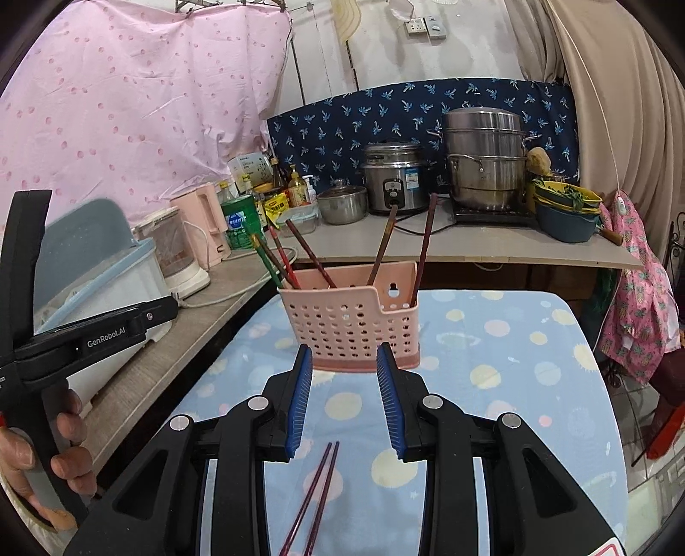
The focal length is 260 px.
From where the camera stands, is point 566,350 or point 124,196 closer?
point 566,350

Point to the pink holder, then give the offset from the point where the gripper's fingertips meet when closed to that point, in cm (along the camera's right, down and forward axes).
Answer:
(353, 325), offset (1.1, 1.4, 22.1)

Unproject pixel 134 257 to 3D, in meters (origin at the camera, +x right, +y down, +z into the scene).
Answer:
(-0.362, -0.052, 0.351)

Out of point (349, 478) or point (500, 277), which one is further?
point (500, 277)

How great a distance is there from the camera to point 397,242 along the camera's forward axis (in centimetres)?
71.3

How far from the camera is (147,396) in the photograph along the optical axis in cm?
30.7

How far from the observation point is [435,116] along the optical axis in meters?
0.883

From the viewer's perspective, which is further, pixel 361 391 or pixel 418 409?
pixel 361 391

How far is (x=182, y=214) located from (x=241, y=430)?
0.707m

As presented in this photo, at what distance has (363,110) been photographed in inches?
37.92

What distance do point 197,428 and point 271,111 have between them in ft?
4.754

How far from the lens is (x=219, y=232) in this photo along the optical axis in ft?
2.298

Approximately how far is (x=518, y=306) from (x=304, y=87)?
1.328 m

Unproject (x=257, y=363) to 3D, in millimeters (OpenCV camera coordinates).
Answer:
(-155, 135, 442)

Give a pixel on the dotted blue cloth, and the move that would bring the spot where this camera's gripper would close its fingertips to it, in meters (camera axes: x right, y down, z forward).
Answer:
[492,385], offset (0.203, 0.099, 0.178)

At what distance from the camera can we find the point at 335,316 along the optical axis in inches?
13.83

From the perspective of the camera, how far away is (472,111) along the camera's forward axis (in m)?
0.568

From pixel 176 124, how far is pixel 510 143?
3.505 ft

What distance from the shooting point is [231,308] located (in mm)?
508
